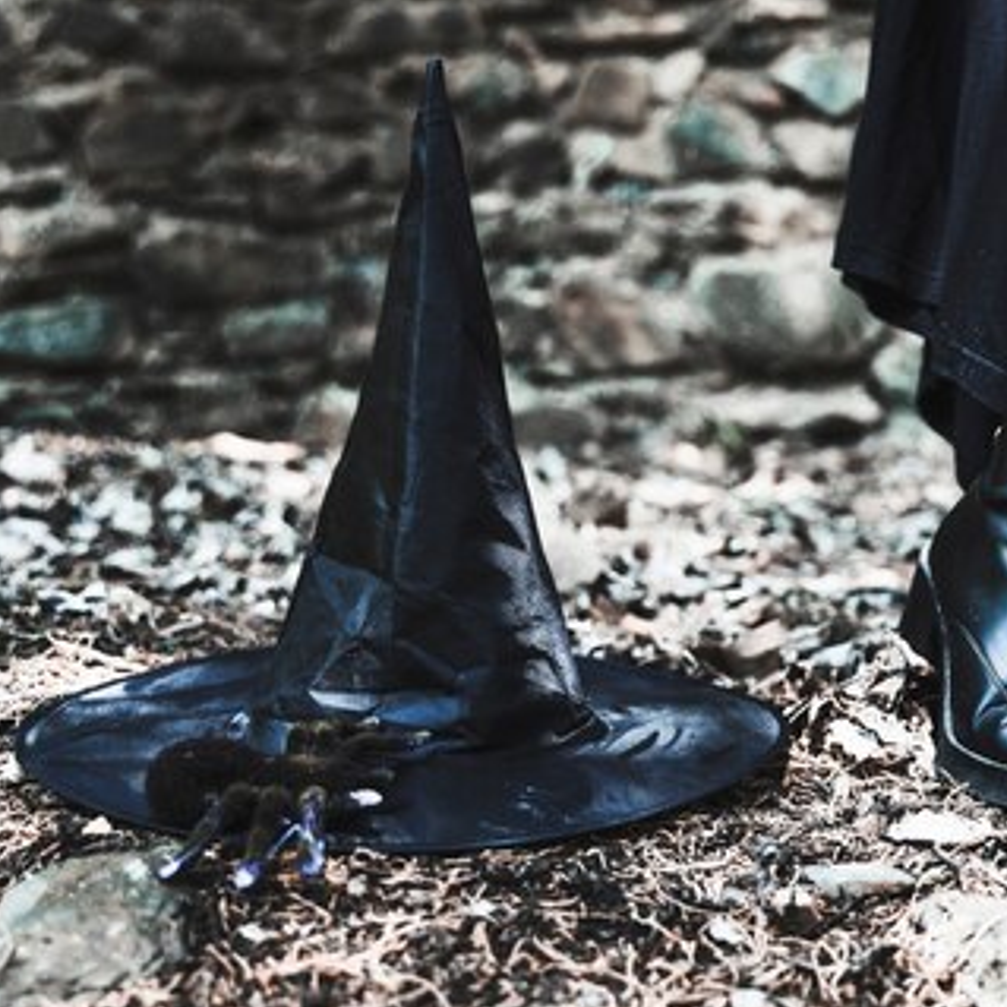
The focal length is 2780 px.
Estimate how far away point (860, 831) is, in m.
1.282
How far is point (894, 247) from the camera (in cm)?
144.2
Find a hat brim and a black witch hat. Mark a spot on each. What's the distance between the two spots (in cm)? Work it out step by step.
Hat brim: pixel (446, 784), depth ≈ 127.2 cm
Black witch hat: pixel (427, 610), depth ≈ 129.8 cm
Offset in the image plane ≈ 7.9 cm
Depth offset = 129.8 - 127.2 = 2.6 cm
Total distance = √(offset in the image plane² + depth offset²) = √(7.9² + 2.6²) = 8.3 cm
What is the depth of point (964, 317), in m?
1.374
